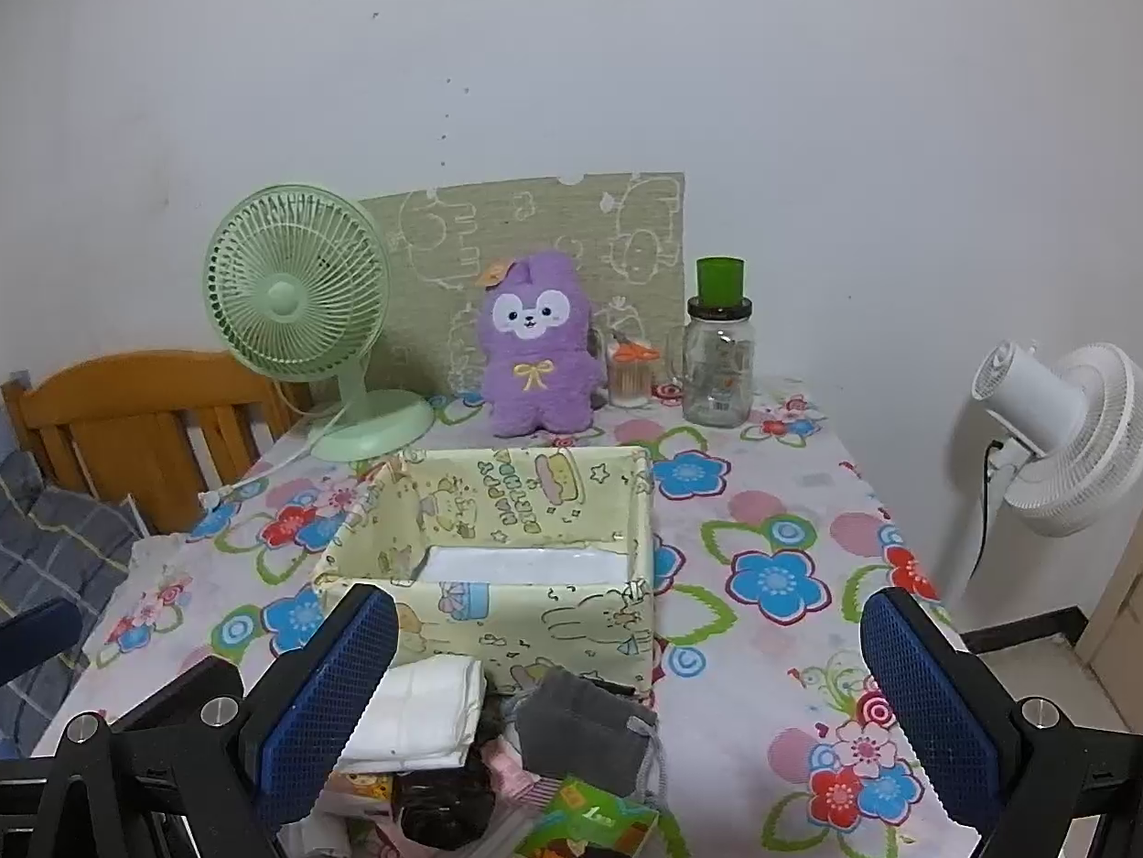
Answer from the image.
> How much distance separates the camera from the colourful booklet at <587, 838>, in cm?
approximately 21.3 cm
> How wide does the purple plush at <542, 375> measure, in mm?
approximately 124 mm
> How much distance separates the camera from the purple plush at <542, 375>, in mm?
approximately 615 mm
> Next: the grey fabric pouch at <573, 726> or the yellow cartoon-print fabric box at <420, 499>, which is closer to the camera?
the grey fabric pouch
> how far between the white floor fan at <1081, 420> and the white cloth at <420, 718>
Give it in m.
approximately 0.783 m
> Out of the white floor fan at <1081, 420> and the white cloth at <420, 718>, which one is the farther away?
the white floor fan
